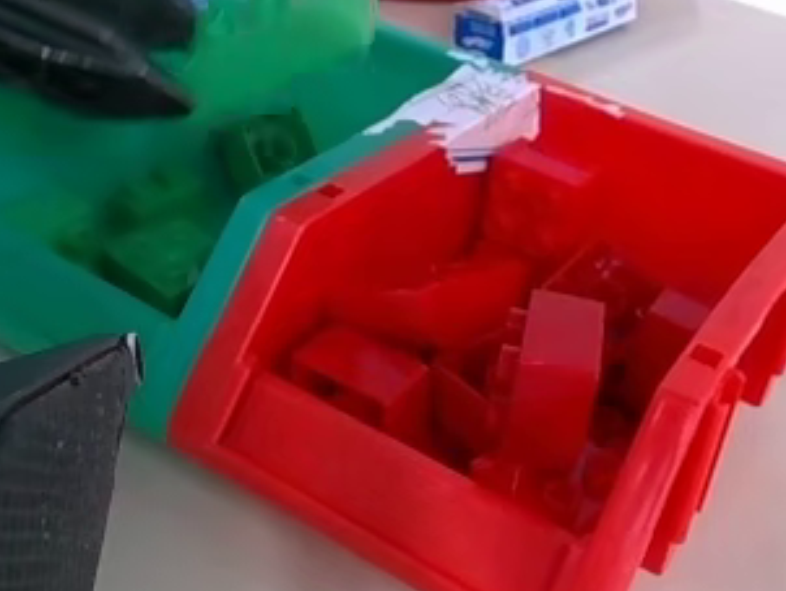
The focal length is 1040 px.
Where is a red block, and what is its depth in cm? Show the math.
Pixel: (368, 378)
Edges: (300, 345), (428, 409)
Apparent size = sqrt((428 - 300)^2 + (409 - 345)^2) = 143 px
Actual size: about 3.7 cm
Distance from the camera = focal length * actual size / apparent size = 1040 * 3.7 / 143 = 26.9 cm
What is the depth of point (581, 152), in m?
0.35
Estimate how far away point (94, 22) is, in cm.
28.3
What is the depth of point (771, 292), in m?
0.26
